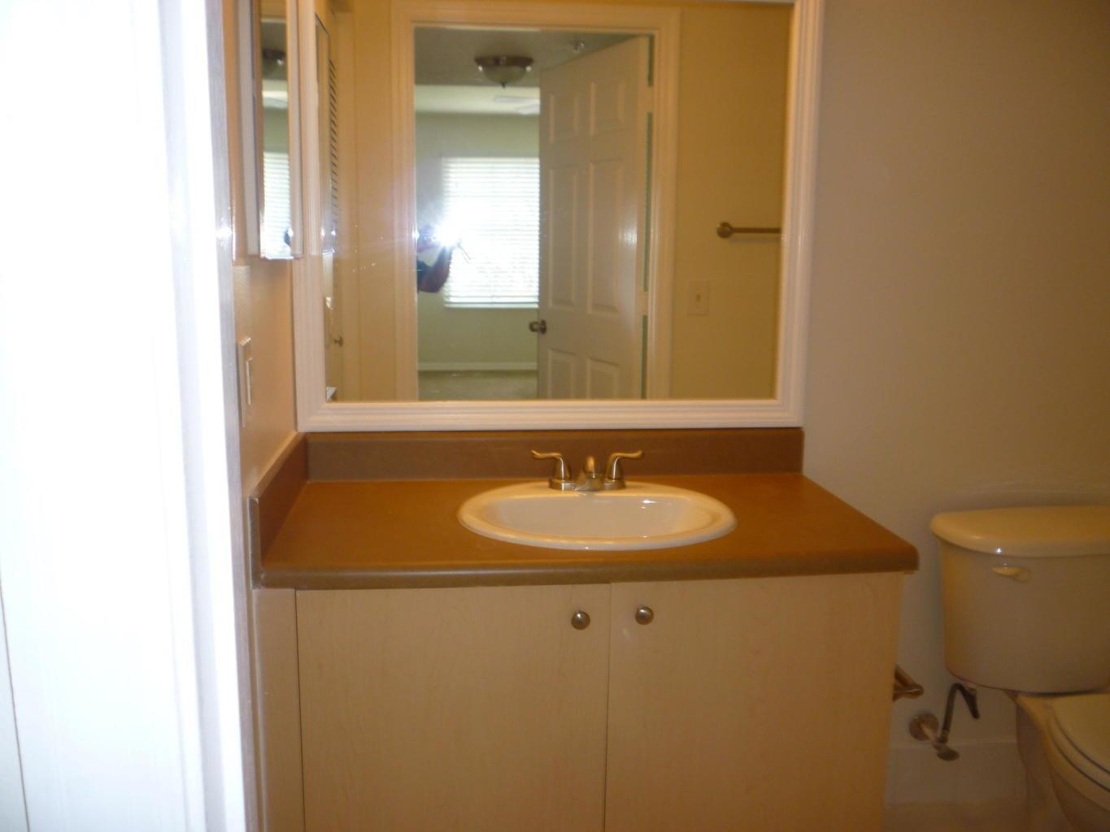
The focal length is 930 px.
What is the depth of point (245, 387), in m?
1.37
